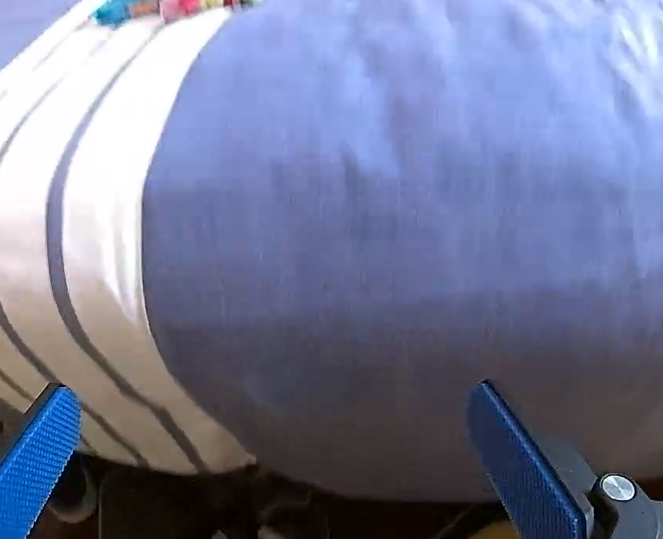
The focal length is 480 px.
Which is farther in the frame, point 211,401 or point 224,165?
point 211,401

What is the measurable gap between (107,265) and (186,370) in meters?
0.06

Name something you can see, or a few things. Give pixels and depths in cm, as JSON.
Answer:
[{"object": "black bin", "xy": [130, 531], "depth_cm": 52.5}, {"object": "teal wrapper", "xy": [126, 4], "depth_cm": 31.8}]

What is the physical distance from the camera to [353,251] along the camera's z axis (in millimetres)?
182

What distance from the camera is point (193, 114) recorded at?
210 millimetres

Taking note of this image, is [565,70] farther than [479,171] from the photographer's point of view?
Yes

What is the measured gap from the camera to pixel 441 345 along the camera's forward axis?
18.4 cm

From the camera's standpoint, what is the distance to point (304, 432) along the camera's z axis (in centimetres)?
23.0

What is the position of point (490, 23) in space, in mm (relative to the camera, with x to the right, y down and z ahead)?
(96, -140, 245)

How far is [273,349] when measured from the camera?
7.65 inches

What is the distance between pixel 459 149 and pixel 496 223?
34 mm

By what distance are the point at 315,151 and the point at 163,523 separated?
0.55 meters

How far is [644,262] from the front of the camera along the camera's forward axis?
16.8 cm

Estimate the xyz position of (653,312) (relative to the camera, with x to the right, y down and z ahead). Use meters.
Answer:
(0.136, 0.019, 0.169)

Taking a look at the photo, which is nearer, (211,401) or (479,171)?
(479,171)

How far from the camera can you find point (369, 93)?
20.6 centimetres

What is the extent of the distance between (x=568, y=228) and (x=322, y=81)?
128mm

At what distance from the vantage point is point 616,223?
0.17 m
